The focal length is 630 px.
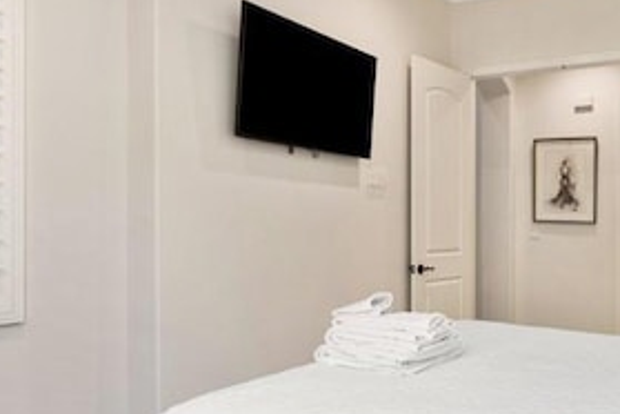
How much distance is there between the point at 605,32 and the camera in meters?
3.89

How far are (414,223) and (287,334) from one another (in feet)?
4.09

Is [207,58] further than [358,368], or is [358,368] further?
[207,58]

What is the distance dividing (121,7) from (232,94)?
544mm

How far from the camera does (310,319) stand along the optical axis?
337cm

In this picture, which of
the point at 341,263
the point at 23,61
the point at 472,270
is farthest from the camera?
the point at 472,270

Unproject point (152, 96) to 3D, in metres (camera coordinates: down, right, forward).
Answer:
(-0.43, -0.60, 2.77)

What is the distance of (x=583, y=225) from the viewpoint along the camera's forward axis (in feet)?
16.1

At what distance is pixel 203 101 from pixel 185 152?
0.25 meters

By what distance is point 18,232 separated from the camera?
98.6 inches

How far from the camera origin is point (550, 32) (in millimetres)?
4148

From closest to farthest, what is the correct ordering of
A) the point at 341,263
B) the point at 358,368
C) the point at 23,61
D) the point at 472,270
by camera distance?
the point at 358,368 < the point at 23,61 < the point at 341,263 < the point at 472,270

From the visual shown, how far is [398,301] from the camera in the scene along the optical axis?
405 centimetres

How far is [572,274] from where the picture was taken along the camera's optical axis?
4.91 meters

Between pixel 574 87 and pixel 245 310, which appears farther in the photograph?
pixel 574 87

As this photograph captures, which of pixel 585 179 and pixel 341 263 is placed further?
pixel 585 179

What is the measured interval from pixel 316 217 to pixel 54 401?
1.47 m

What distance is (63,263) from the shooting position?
265 centimetres

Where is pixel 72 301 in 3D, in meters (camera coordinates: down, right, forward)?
(0.37, -0.88, 2.67)

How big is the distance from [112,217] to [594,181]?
3.75 metres

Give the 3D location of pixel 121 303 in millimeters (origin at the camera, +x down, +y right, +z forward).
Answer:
(408, -744, 2820)

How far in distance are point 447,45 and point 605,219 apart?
1.89 metres

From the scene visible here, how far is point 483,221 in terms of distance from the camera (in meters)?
5.34
